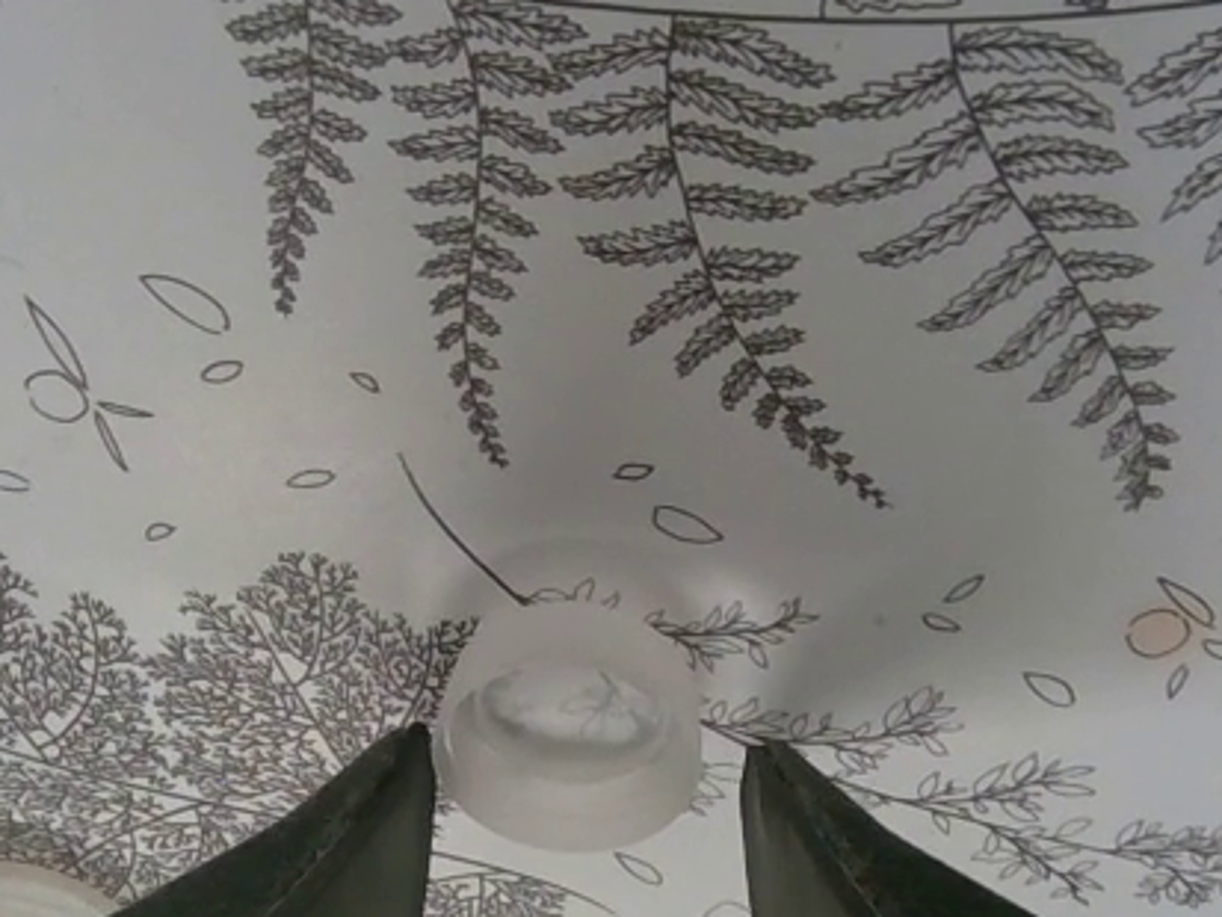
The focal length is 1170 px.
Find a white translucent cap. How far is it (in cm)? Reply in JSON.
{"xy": [569, 746], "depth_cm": 15.3}
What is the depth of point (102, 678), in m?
0.156
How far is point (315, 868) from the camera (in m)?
0.097
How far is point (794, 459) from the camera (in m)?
0.129
